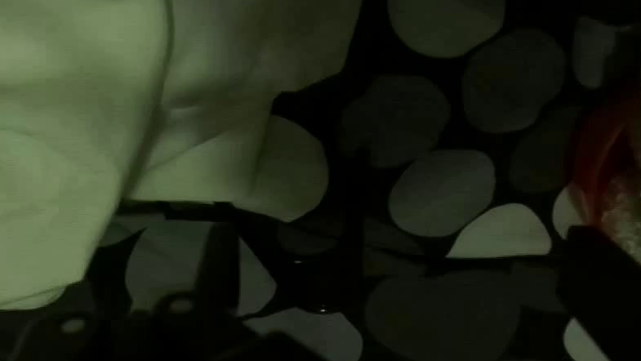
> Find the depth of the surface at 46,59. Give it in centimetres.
18.2 cm
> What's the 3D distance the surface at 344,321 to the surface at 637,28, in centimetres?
20.9 cm
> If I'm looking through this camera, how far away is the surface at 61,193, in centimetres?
20.3 cm
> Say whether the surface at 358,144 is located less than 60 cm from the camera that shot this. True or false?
true
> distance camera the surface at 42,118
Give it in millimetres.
194 mm
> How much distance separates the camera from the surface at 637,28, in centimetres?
26.5 cm
